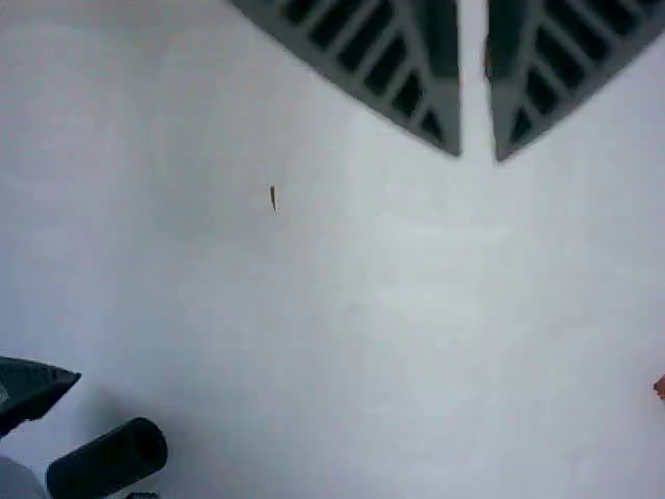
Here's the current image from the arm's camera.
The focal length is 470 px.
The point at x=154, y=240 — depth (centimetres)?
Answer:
~26.8 cm
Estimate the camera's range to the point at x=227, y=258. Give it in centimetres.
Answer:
~27.7 cm
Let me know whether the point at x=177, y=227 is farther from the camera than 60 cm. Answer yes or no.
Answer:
no
